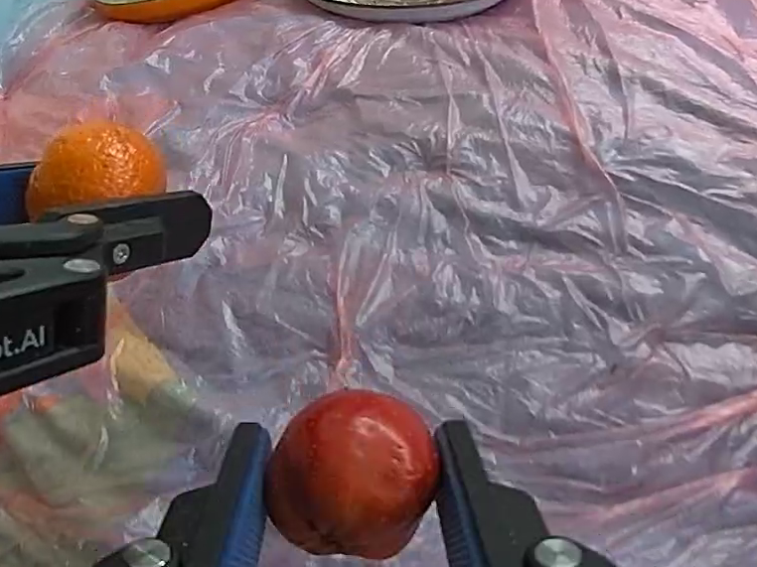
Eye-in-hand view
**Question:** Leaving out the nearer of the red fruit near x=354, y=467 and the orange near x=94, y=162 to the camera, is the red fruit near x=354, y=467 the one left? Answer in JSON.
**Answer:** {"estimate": "no"}

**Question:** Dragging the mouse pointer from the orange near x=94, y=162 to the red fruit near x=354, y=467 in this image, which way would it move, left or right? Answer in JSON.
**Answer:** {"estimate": "right"}

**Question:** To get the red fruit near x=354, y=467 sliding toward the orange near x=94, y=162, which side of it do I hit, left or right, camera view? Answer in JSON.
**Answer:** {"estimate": "right"}

